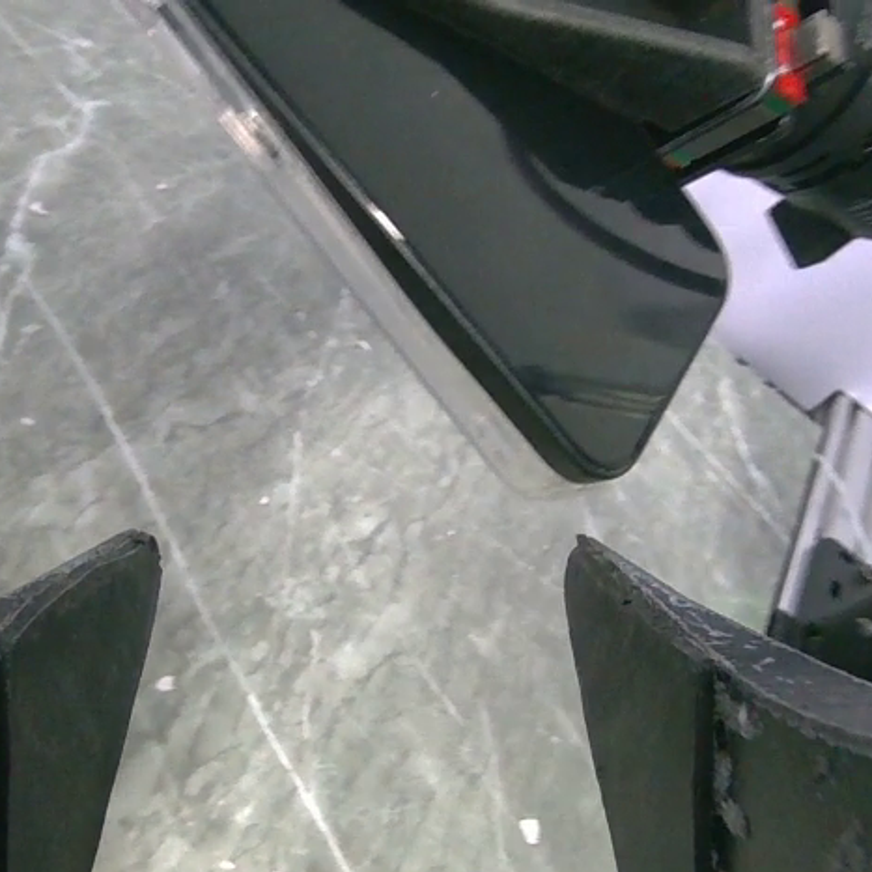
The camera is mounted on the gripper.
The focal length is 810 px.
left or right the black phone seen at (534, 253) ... Right.
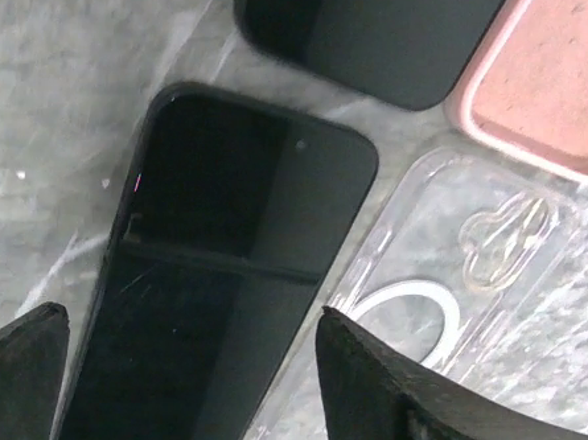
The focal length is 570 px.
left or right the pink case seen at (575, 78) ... Right.
